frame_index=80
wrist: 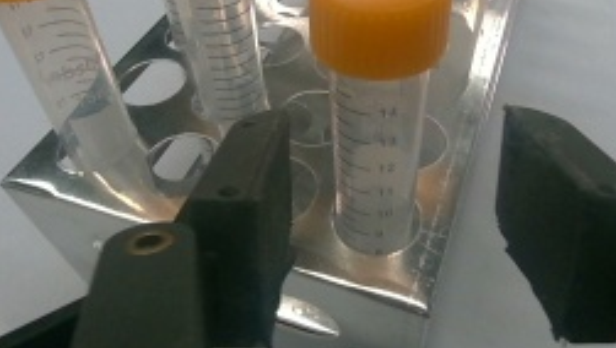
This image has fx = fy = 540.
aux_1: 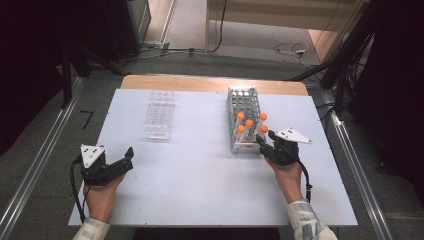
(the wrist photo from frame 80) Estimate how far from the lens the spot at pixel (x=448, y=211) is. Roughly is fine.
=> around 110 millimeters
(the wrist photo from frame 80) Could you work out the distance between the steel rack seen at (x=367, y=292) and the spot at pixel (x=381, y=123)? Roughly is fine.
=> around 37 millimeters
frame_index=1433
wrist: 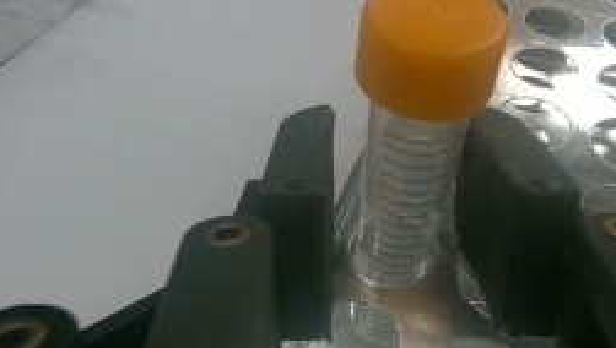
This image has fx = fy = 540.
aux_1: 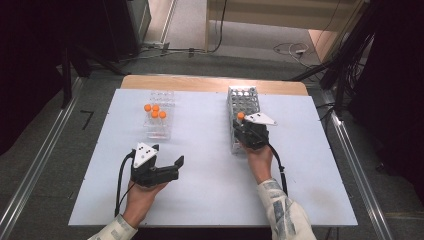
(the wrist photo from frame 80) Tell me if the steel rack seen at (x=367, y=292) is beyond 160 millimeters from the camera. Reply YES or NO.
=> NO
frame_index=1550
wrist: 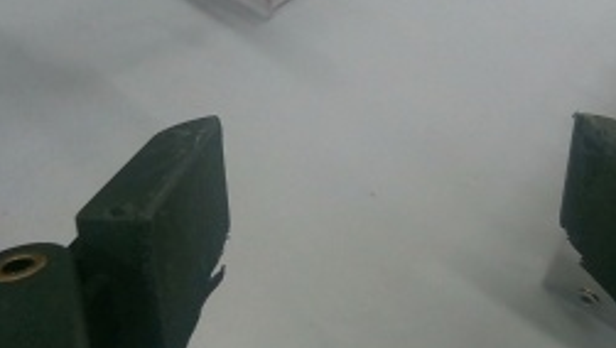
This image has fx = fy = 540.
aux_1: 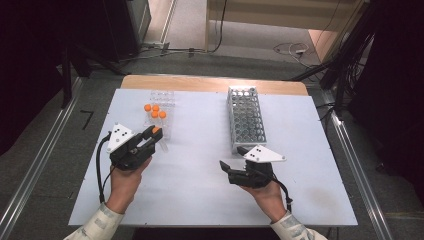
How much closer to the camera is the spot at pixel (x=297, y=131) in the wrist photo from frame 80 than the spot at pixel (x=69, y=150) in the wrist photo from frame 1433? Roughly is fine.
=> 108 millimeters
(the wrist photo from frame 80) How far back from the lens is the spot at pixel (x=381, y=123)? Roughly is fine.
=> around 85 millimeters
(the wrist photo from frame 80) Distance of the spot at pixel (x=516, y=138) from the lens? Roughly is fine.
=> around 91 millimeters
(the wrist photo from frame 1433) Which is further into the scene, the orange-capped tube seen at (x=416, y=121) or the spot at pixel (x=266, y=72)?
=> the spot at pixel (x=266, y=72)
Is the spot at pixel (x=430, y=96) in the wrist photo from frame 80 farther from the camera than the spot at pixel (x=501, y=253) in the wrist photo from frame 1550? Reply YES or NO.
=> NO
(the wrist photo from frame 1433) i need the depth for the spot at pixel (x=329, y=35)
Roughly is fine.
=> around 280 millimeters
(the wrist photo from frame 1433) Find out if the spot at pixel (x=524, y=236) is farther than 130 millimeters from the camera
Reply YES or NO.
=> NO
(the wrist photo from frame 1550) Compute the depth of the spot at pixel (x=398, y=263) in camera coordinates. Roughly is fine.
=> around 209 millimeters
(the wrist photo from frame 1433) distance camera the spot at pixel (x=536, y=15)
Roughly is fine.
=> around 162 millimeters
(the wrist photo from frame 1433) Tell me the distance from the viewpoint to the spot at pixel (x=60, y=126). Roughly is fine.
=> around 249 millimeters
